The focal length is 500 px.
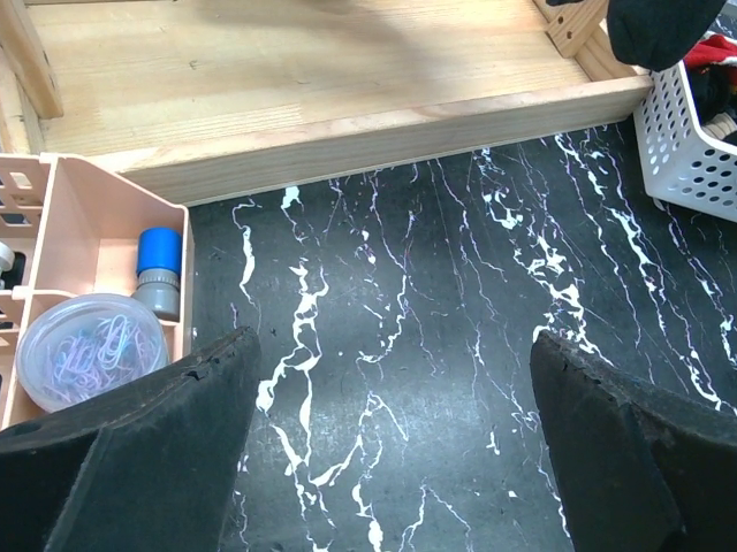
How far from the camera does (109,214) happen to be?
0.329 meters

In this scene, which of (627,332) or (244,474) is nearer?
(244,474)

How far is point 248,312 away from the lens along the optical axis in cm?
35.3

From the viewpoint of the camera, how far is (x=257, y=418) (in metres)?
0.323

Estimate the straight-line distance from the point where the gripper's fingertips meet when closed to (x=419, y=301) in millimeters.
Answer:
237

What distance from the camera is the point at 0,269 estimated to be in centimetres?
32.1

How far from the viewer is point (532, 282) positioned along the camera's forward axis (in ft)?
1.358

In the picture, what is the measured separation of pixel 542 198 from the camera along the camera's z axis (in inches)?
18.13

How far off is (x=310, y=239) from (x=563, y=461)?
0.973 ft

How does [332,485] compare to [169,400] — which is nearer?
[169,400]

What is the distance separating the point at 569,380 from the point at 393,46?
470 mm

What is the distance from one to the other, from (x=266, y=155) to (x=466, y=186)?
7.15 inches

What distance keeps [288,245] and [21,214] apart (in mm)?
171

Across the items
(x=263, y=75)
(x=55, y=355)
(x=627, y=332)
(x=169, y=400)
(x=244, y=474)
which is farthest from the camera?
(x=263, y=75)

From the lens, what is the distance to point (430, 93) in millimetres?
485

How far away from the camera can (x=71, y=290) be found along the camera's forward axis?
298 mm

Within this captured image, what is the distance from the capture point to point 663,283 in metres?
0.443

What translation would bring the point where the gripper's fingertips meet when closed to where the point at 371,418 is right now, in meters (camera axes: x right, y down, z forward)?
(-0.005, 0.077, 0.187)

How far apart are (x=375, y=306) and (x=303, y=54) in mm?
258

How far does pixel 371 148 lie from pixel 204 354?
314mm

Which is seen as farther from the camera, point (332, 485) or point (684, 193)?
point (684, 193)

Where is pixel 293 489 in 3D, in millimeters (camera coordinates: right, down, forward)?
(-46, 131, 307)

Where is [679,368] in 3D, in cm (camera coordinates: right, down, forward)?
(26.6, 7.9, 40.3)

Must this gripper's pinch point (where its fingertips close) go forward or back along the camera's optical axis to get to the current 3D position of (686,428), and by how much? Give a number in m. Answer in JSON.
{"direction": "back", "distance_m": 0.077}

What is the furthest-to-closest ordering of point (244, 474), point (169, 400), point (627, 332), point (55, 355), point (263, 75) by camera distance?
point (263, 75), point (627, 332), point (244, 474), point (55, 355), point (169, 400)

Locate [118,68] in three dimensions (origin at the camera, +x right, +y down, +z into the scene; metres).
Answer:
(-0.203, -0.169, 0.418)

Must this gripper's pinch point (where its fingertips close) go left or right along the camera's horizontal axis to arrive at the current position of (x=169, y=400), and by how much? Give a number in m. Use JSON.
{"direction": "left", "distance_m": 0.045}
